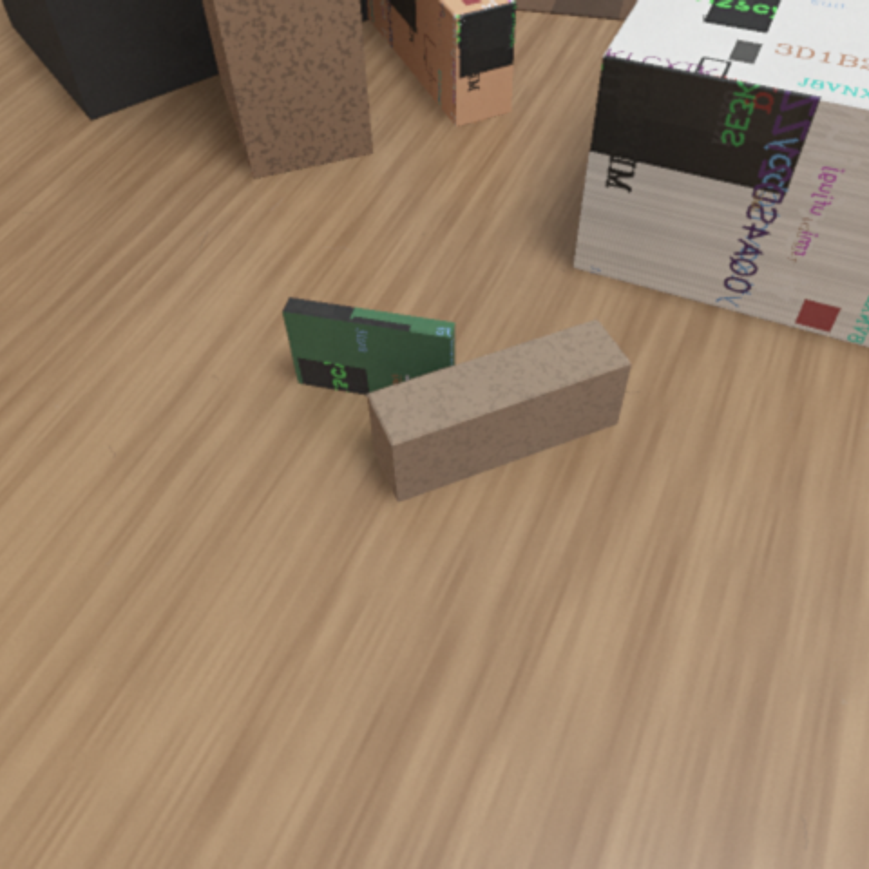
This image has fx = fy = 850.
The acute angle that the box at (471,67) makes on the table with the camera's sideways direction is 67°.
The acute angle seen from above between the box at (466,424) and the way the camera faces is 69°.
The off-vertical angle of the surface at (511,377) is 90°.
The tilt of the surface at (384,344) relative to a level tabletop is 90°.
